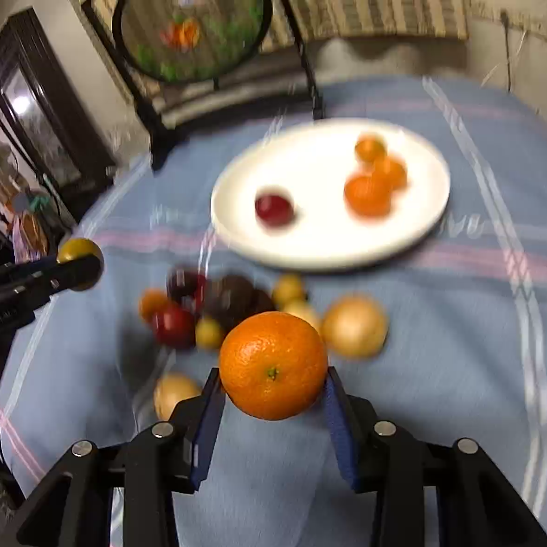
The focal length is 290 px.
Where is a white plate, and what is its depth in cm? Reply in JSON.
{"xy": [311, 160], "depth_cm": 33.6}
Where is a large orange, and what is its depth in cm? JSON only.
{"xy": [272, 357], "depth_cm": 10.1}
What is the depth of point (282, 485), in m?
0.160
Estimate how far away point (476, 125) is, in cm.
28.0
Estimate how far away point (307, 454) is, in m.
0.168
